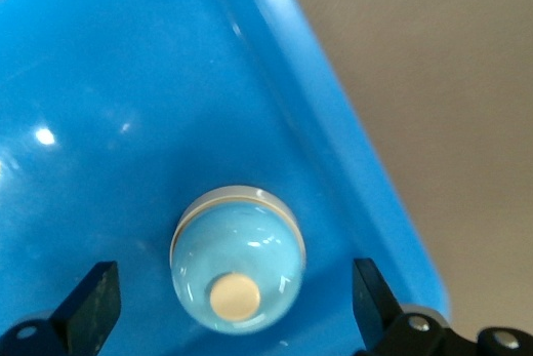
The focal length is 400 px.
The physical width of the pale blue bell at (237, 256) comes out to 6.0 cm.
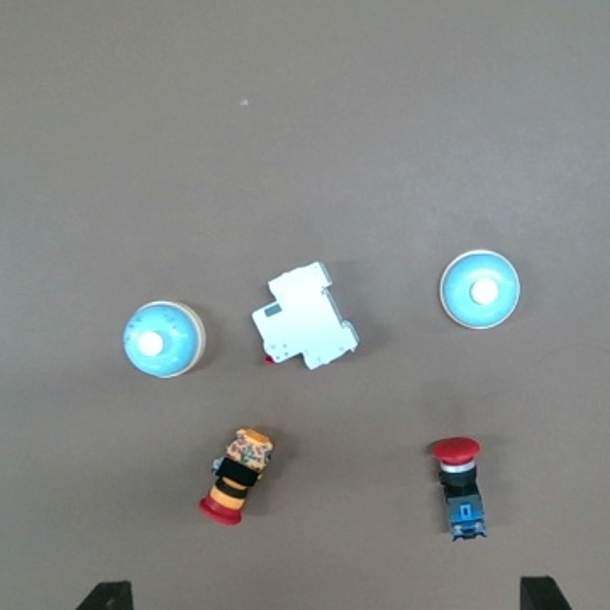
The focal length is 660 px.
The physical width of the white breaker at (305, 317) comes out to 6.3 cm.
